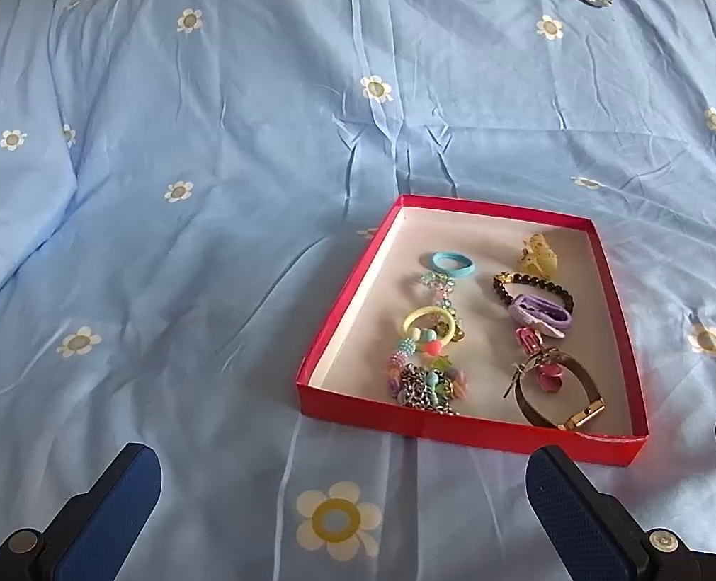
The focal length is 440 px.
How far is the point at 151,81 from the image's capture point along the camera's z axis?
0.607 metres

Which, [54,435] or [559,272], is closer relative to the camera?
[54,435]

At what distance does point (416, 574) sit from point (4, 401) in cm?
38.6

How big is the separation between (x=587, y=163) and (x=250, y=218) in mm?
477

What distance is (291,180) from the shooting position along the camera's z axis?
59.4 cm

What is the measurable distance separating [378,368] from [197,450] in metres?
0.133

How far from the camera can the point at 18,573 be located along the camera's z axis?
0.045 metres

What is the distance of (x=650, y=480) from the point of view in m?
0.190

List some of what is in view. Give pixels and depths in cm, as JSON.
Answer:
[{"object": "flowered blue bedspread", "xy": [151, 211], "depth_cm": 57.9}, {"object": "red box", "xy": [626, 345], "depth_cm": 26.4}]

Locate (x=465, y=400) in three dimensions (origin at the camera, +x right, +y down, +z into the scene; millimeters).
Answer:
(68, 69, 263)

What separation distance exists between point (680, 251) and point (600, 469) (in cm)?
31.1

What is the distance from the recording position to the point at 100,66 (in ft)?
1.978

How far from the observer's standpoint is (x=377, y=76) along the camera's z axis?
588mm

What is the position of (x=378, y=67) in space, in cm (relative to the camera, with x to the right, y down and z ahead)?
(3.2, -33.1, 58.8)

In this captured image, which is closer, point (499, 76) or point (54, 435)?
point (54, 435)

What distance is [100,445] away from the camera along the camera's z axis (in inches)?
10.55

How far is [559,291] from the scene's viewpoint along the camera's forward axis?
1.142 feet
